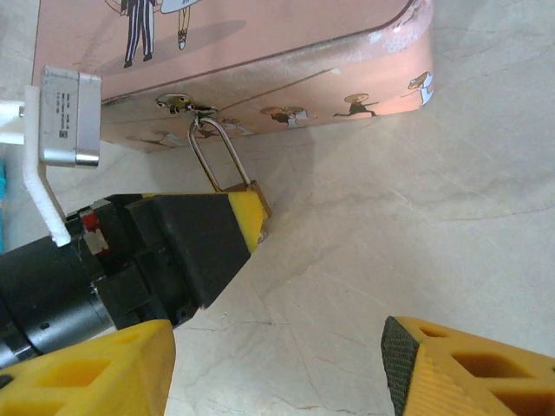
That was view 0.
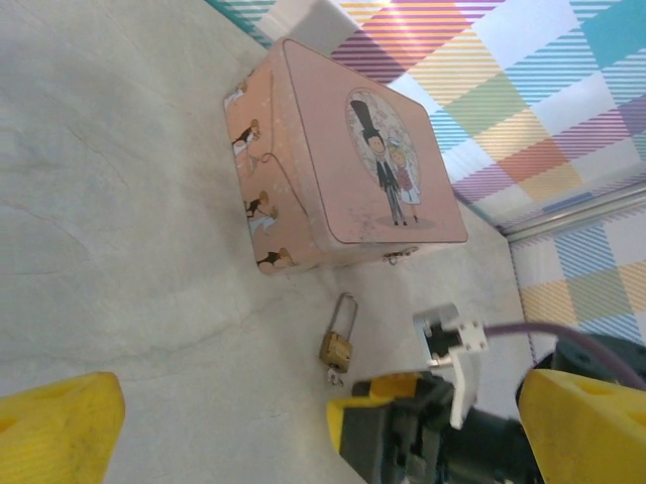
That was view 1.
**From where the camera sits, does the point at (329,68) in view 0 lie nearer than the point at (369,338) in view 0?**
yes

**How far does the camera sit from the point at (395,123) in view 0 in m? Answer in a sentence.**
Measured from the camera, the point at (395,123) in view 0 is 0.199 m away.

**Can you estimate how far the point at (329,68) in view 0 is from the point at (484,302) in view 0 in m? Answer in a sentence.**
In the real scene, the point at (484,302) in view 0 and the point at (329,68) in view 0 are separated by 0.137 m, point to point.

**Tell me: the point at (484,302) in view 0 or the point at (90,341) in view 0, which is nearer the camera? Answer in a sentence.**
Of the point at (484,302) in view 0 and the point at (90,341) in view 0, nearest the camera position is the point at (90,341) in view 0.

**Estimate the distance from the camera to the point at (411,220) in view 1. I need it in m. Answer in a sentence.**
In camera coordinates, the point at (411,220) in view 1 has a depth of 0.367 m.

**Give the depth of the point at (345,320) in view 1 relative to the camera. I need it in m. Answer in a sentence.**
The point at (345,320) in view 1 is at a depth of 0.390 m.

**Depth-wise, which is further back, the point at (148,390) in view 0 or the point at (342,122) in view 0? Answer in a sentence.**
Measured from the camera, the farther of the point at (148,390) in view 0 and the point at (342,122) in view 0 is the point at (342,122) in view 0.

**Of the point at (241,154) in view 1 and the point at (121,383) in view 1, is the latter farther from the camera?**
no

